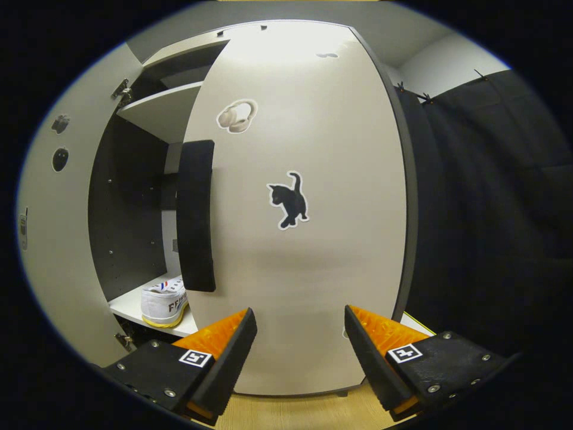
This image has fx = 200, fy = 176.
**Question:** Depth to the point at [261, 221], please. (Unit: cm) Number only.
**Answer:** 17.7

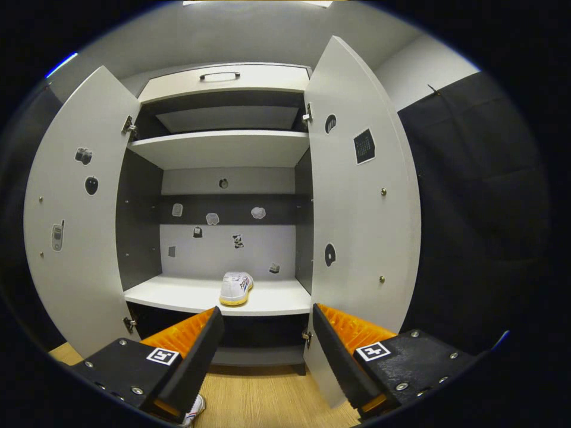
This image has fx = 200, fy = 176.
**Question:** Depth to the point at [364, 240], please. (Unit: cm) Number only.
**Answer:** 20.7

